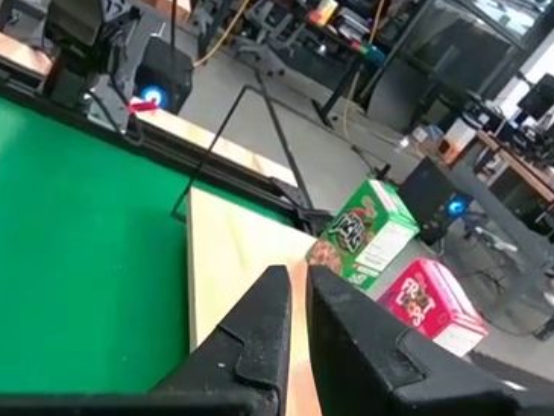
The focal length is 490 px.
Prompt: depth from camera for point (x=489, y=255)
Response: around 3674 millimeters

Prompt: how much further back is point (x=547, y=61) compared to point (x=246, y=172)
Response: around 3806 millimeters

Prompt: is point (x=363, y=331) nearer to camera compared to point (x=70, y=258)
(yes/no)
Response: yes

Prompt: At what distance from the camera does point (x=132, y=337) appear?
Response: around 404 millimeters

